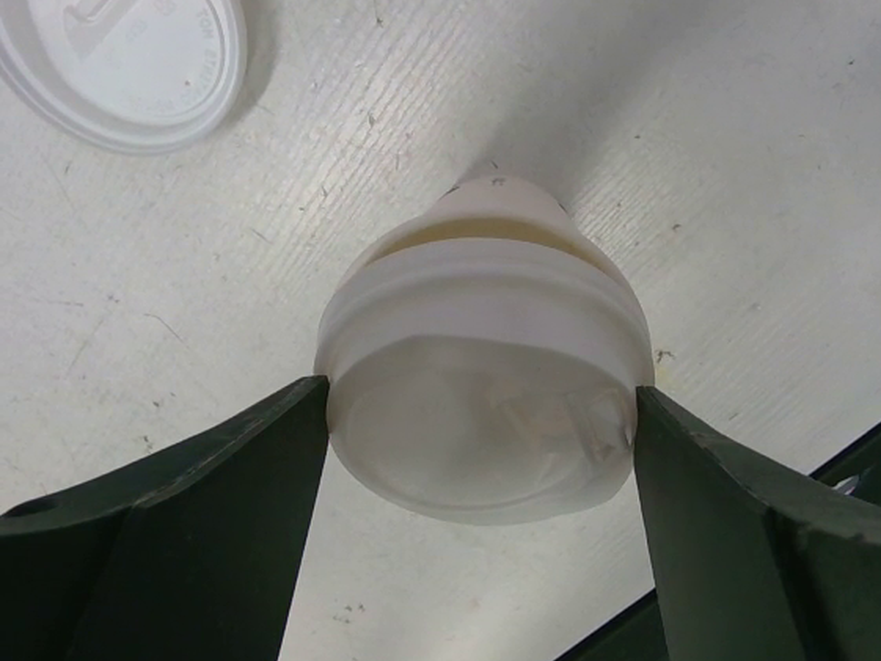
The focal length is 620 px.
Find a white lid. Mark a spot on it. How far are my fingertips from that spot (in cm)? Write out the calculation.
Where the fingertips would meet: at (478, 395), depth ≈ 14.9 cm
White lid: at (482, 360), depth ≈ 12.5 cm
Forward = object depth - fingertip depth = 12.5 - 14.9 = -2.4 cm
Right of the fingertips ≈ 0.2 cm
Down from the fingertips ≈ -1.0 cm
Distance = √(forward² + right² + down²) = √((-2.4)² + 0.2² + (-1.0)²) = 2.6 cm
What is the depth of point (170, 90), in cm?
23.4
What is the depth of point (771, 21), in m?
0.23
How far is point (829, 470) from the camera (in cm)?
31.2
